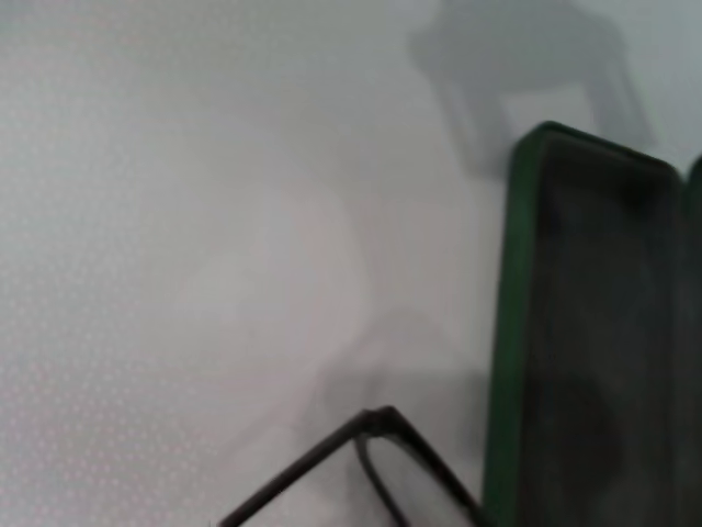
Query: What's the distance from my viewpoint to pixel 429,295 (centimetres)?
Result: 21.2 centimetres.
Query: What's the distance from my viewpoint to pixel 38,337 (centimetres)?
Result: 16.8 centimetres.
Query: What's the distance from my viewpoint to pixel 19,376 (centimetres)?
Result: 16.4 centimetres.
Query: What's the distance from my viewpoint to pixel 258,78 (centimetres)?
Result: 20.3 centimetres.
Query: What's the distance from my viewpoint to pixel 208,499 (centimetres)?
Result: 17.6 centimetres.
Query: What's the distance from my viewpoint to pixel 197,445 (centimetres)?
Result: 17.7 centimetres.
